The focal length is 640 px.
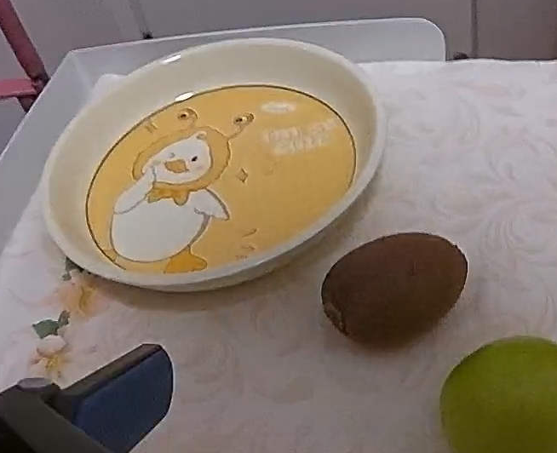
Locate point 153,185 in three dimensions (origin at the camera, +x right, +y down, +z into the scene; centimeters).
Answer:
(-7.7, -2.5, 38.4)

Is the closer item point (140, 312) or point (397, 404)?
point (397, 404)

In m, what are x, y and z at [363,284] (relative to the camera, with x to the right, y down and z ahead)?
(0.036, 0.025, 0.271)

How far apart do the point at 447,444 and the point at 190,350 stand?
0.131 m

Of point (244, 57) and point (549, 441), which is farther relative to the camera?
point (244, 57)

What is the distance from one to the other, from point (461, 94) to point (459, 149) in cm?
5.0

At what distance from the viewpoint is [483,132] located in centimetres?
36.4

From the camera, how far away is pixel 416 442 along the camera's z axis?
25.1 cm

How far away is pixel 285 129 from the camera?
39.4cm

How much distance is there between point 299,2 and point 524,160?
44.12 inches

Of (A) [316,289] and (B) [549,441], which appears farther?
(A) [316,289]

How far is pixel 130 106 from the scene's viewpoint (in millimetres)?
421

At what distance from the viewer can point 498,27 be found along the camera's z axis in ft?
4.333

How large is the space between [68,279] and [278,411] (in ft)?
0.493

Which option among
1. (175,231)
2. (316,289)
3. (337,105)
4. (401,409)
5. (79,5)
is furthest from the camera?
(79,5)

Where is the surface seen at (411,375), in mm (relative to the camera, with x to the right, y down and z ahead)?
(58, 67, 273)

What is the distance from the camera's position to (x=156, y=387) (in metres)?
0.147

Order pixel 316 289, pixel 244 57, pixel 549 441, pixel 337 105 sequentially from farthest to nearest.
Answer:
pixel 244 57 → pixel 337 105 → pixel 316 289 → pixel 549 441

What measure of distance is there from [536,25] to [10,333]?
1.312m

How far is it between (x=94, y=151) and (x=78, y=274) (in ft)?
0.297

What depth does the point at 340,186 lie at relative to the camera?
0.351 m

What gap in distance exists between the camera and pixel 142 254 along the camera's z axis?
34.7 cm

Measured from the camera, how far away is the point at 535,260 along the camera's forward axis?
0.975 ft
